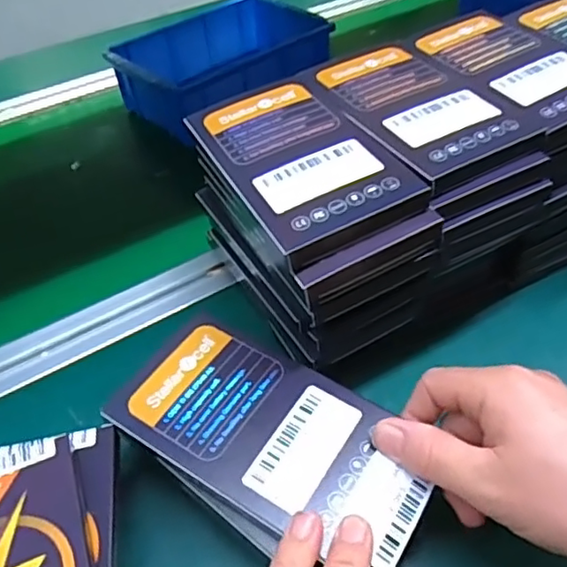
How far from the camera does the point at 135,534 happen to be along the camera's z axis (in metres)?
0.316

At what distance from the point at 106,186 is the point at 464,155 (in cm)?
39.4

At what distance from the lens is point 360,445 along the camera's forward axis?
0.281m

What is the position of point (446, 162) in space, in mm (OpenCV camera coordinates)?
(82, -61, 302)

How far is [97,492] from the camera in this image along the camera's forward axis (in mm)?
271

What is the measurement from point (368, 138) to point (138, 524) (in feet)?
0.780

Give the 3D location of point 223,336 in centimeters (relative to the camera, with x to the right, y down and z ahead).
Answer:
(-3.2, 2.8, 32.4)

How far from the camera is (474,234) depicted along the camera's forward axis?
320mm

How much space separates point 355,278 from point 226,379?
0.083 m

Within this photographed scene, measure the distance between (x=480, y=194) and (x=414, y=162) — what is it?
4.2 centimetres

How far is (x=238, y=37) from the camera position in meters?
0.663

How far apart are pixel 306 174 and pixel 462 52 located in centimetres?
16.1

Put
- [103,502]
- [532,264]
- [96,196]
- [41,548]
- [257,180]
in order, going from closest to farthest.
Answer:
[41,548] < [103,502] < [257,180] < [532,264] < [96,196]

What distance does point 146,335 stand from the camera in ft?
1.325

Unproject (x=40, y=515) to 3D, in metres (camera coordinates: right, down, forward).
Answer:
(-0.100, 0.095, 0.250)

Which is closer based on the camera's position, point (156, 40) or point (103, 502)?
point (103, 502)

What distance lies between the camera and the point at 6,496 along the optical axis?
0.848 ft

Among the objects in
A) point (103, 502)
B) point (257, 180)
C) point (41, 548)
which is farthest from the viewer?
point (257, 180)

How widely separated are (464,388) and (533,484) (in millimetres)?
51

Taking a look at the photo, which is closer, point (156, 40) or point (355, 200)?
point (355, 200)

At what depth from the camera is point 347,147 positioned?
310 millimetres

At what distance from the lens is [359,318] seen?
33.8cm
